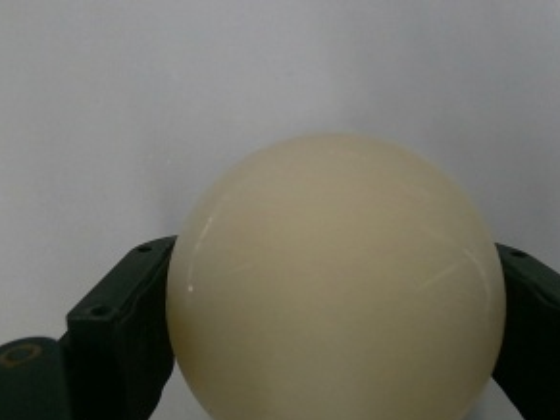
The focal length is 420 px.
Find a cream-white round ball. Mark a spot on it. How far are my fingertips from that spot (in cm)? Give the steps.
Where the fingertips would meet: pixel (315, 255), depth ≈ 11.2 cm
Cream-white round ball: pixel (335, 286), depth ≈ 7.1 cm
Forward = object depth - fingertip depth = 7.1 - 11.2 = -4.1 cm
Right of the fingertips ≈ 0.0 cm
Down from the fingertips ≈ 0.3 cm
Total distance = √(forward² + right² + down²) = √((-4.1)² + 0.0² + 0.3²) = 4.1 cm
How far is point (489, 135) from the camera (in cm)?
10.8
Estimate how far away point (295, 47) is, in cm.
11.0
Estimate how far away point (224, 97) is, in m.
0.111
